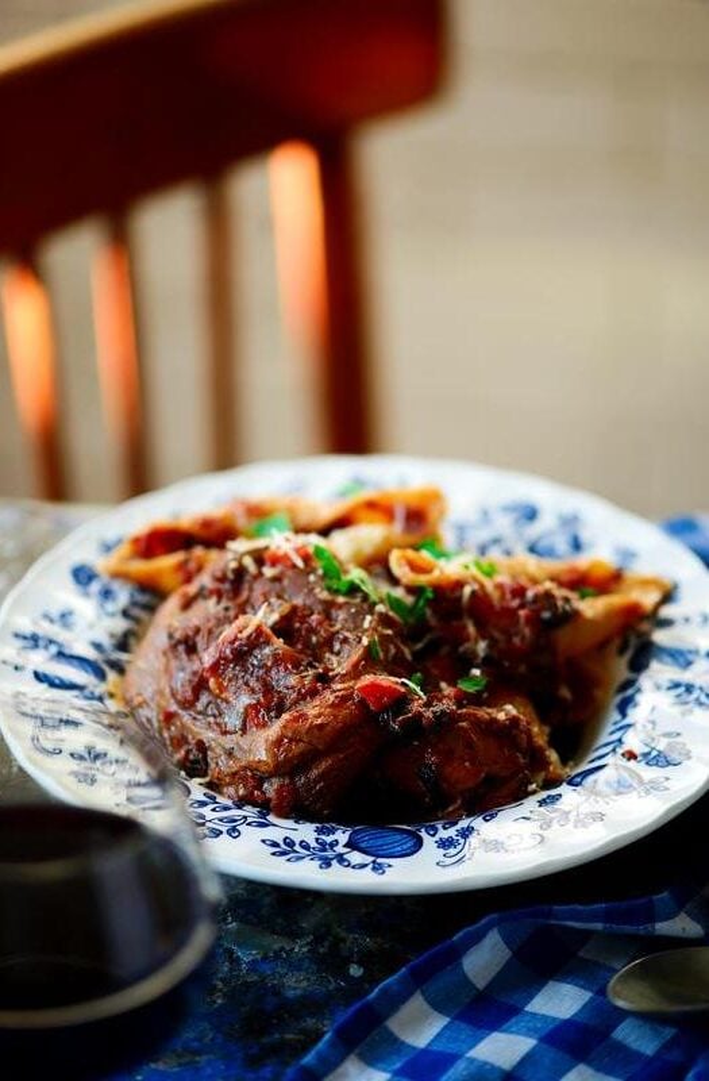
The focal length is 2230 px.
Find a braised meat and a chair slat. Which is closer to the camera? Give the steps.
Braised meat: pixel (369, 654), depth ~ 80.7 cm
Chair slat: pixel (345, 306), depth ~ 114.9 cm
Compare the depths: 80.7 < 114.9
Closer to the camera: braised meat
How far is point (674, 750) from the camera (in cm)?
80.5
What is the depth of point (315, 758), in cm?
78.7
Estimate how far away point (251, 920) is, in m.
0.771
